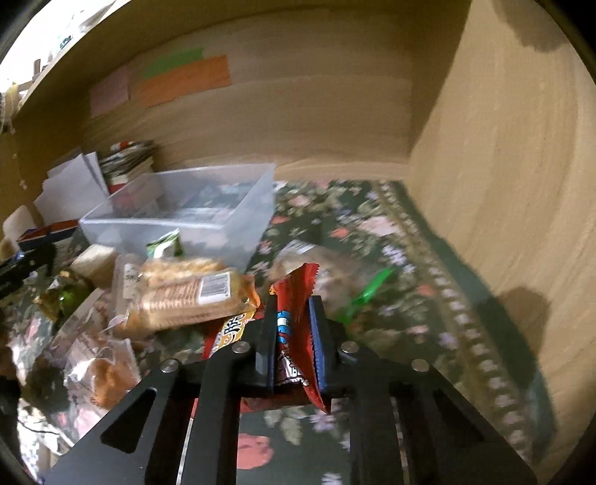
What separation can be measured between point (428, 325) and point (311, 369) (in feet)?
0.449

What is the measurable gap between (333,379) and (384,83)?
16.18 inches

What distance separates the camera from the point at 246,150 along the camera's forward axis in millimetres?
395

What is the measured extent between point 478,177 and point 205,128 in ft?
1.432

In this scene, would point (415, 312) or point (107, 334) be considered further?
point (415, 312)

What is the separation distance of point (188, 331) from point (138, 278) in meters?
0.072

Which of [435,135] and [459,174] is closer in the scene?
[459,174]

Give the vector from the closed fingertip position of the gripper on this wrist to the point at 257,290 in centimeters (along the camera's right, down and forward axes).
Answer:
(-3.4, 0.4, 9.1)

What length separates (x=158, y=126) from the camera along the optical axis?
0.366 metres

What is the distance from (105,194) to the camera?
1.114 feet

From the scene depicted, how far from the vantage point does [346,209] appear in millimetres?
340

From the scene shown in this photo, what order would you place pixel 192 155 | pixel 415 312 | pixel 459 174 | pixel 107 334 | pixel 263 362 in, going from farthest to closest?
pixel 192 155 → pixel 459 174 → pixel 415 312 → pixel 107 334 → pixel 263 362

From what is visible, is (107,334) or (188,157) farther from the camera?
(188,157)

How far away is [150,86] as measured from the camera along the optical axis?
308 mm

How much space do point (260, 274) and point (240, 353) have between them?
0.164m

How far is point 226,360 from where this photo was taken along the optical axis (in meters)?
0.068

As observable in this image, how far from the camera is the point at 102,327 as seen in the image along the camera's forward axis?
0.154 m

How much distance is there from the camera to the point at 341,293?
0.166 m

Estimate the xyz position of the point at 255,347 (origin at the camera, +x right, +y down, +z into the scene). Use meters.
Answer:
(-0.014, 0.037, 0.080)

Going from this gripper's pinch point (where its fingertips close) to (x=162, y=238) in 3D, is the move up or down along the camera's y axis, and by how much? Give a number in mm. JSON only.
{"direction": "up", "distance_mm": 46}

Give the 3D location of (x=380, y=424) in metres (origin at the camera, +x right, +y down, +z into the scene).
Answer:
(0.022, 0.045, 0.042)

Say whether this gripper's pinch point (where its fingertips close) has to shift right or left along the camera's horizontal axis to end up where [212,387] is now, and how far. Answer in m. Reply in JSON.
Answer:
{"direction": "left", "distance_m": 0.025}

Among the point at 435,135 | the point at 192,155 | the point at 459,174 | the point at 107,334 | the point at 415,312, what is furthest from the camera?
the point at 192,155

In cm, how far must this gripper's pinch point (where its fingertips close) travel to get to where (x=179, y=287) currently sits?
8.4

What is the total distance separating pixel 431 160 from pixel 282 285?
29.8cm

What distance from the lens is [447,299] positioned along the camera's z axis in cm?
18.5

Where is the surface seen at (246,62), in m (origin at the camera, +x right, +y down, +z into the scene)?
(-0.077, -0.313, 0.289)
